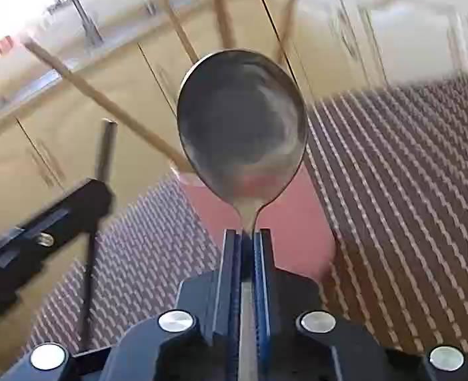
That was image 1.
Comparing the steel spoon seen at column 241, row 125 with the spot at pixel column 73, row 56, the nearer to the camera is the steel spoon seen at column 241, row 125.
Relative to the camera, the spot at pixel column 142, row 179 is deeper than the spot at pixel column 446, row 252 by 106 cm.
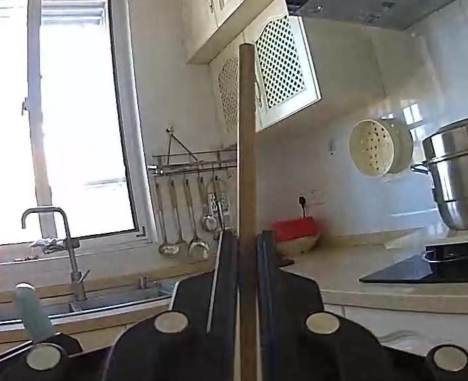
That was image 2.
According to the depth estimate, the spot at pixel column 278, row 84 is 151 cm from the camera.
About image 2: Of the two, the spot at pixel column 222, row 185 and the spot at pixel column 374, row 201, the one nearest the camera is the spot at pixel column 374, row 201.
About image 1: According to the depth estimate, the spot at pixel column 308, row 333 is 8 cm from the camera.
